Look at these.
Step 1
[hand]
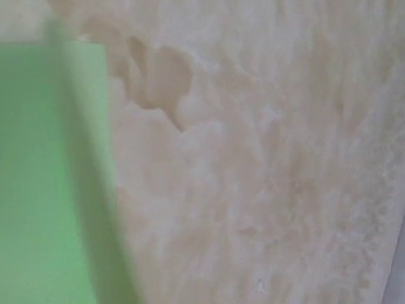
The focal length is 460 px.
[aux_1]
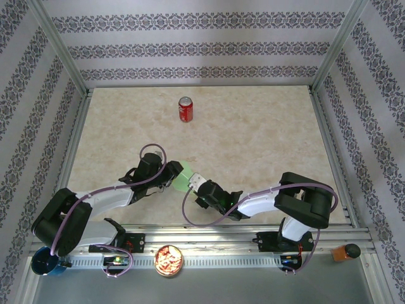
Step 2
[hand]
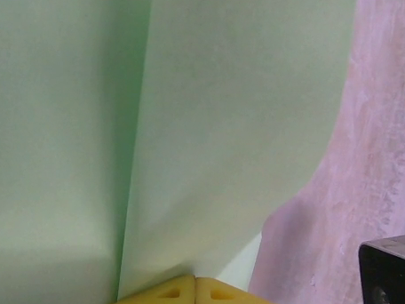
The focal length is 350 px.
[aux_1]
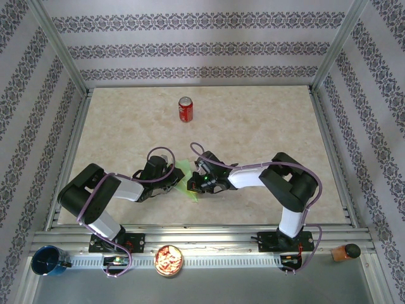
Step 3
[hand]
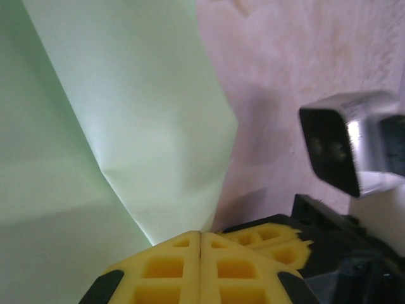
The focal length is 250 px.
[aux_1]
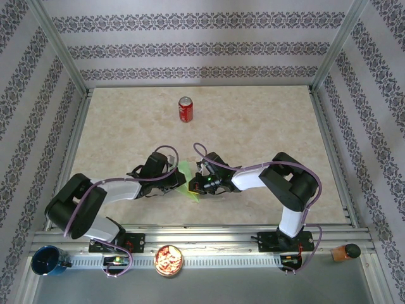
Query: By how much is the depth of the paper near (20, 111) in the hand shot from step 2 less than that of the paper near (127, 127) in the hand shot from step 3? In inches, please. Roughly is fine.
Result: 1 inch
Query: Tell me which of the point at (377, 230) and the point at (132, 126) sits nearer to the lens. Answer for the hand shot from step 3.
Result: the point at (132, 126)
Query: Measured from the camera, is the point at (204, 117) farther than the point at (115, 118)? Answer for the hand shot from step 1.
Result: yes
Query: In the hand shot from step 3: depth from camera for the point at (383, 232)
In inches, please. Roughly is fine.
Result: 5 inches
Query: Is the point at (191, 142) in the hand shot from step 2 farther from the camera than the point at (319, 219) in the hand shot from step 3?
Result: no
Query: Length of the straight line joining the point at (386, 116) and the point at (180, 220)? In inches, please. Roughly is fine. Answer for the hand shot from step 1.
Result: 14 inches
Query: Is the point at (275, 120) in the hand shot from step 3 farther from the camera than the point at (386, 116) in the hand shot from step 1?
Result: no
